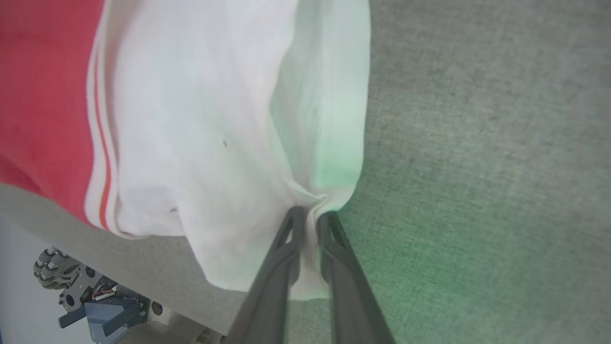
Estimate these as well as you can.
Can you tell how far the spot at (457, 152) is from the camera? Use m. 0.082 m
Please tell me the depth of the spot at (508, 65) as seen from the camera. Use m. 0.075 m
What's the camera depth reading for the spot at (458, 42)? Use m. 0.077 m
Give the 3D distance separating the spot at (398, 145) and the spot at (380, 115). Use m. 0.013 m
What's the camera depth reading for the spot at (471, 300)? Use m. 0.090 m
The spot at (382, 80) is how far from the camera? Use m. 0.085 m
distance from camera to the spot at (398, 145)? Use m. 0.087 m
